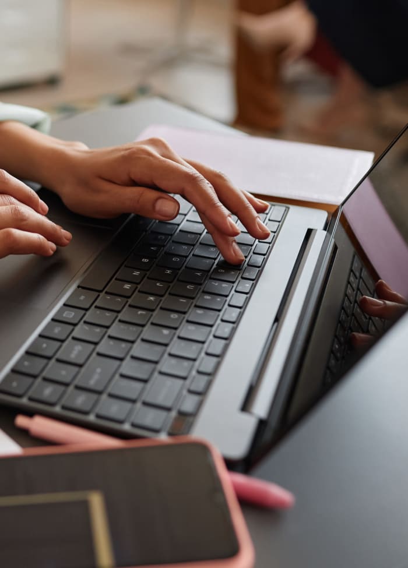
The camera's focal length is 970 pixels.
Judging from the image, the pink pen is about 14 cm long.
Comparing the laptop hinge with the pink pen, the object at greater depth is the laptop hinge.
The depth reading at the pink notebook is 77 cm.
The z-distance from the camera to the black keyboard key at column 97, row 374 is 52 cm.
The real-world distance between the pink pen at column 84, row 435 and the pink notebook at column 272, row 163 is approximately 35 cm.
